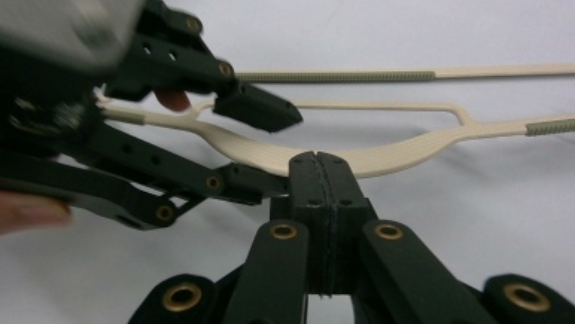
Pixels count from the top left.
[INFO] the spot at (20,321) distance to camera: 16.7 centimeters
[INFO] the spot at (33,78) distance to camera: 8.4 centimeters
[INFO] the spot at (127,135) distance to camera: 11.1 centimeters
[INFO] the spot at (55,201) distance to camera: 9.8 centimeters
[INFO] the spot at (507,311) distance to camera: 5.2 centimeters
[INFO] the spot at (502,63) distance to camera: 22.3 centimeters
